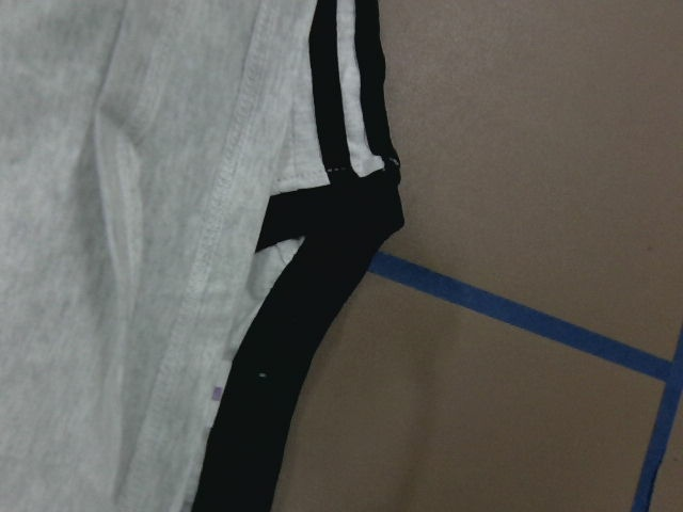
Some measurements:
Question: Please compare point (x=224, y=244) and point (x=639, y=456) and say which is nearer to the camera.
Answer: point (x=224, y=244)

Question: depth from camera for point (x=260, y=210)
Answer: 18.9 centimetres

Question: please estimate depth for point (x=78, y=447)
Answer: 17.3 centimetres

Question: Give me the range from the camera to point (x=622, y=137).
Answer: 23.2 centimetres

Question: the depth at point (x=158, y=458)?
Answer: 17.7 centimetres

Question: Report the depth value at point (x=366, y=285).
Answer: 20.2 centimetres

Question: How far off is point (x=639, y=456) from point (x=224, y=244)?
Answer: 21.1 centimetres

